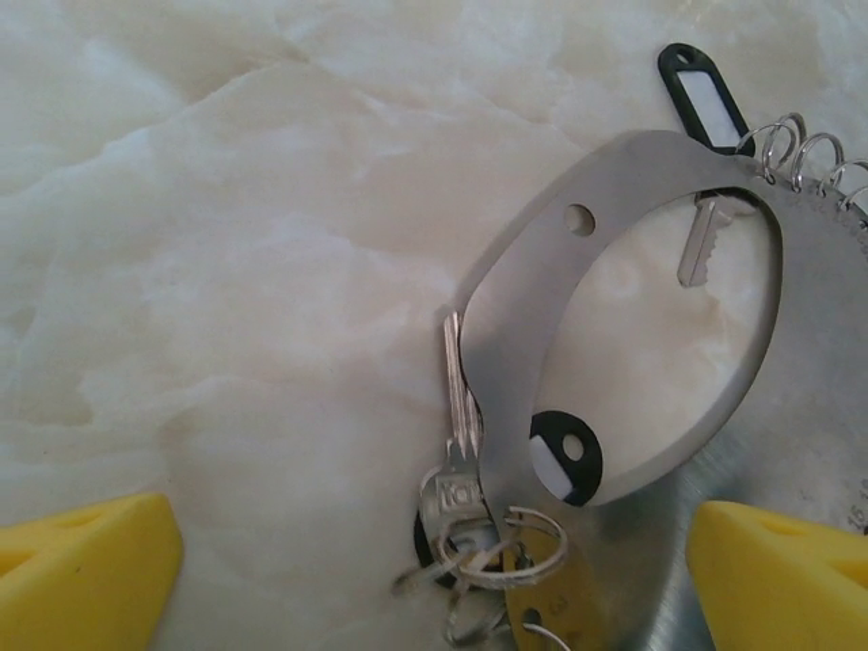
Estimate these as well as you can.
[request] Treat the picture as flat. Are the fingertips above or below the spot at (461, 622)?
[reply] In the picture, the fingertips are above the spot at (461, 622).
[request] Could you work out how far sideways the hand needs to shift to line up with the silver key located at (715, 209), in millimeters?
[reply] 86 millimeters to the right or so.
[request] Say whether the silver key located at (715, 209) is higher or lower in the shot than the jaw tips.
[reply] In the shot, the silver key located at (715, 209) appears higher than the jaw tips.
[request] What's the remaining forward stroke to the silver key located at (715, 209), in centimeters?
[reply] About 9.1 centimeters, forward only.
